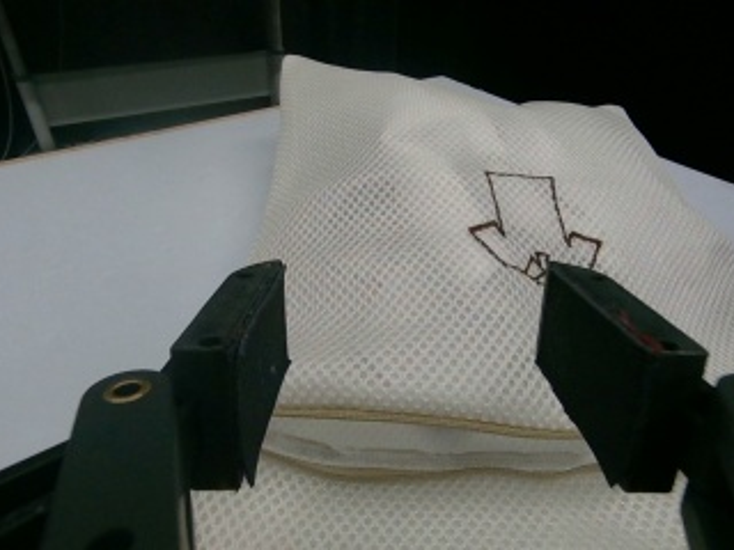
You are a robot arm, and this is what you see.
Q1. Which is closest to the camera between the point at 319,370 and the point at 246,76?
A1. point at 319,370

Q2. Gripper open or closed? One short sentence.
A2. The gripper is open.

Q3. What is the depth value of the bag at 420,264? (Unit: cm) Number only.
A3. 20.7

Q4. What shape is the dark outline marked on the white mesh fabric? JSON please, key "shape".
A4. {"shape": "arrow"}

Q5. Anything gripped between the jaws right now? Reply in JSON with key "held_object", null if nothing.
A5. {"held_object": null}

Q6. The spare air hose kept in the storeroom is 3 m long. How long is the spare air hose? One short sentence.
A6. The spare air hose is 3 m long.

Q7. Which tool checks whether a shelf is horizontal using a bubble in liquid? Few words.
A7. A spirit level

